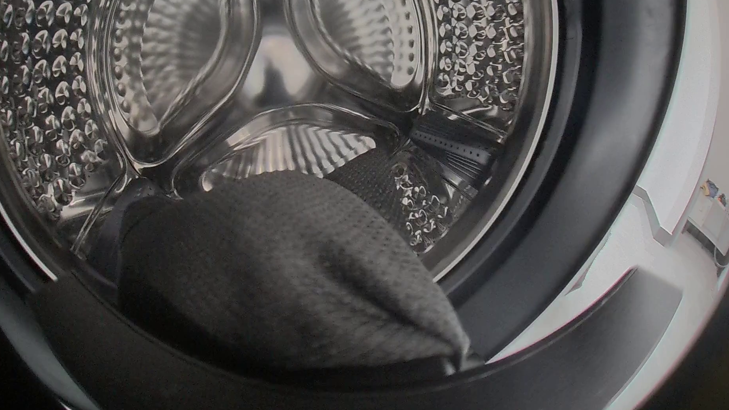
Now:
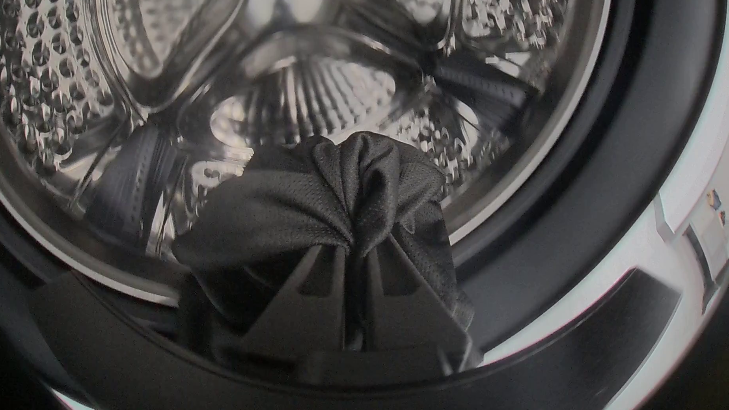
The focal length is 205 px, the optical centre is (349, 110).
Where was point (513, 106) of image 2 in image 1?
[479, 164]
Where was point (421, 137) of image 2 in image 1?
[400, 192]
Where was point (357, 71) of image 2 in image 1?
[340, 136]
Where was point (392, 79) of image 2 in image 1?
[373, 140]
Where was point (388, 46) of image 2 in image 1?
[367, 113]
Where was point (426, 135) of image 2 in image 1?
[405, 190]
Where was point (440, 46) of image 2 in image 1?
[415, 108]
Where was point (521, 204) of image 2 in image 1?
[482, 254]
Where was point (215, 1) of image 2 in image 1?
[214, 72]
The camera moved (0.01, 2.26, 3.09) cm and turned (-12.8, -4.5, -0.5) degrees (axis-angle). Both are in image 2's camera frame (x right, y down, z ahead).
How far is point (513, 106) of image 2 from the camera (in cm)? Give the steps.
In image 1: (479, 164)
Lens distortion: too large to triangulate
Depth by eye ≈ 17.4 cm
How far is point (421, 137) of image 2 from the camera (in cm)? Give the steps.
In image 1: (400, 192)
Lens distortion: small
Without the rotation = (400, 192) rotated by (12.8, 4.5, 0.5) degrees = (413, 144)
Disparity in x = 413 − 421 = -8 px, too small to triangulate
Depth by eye ≈ 28.6 cm
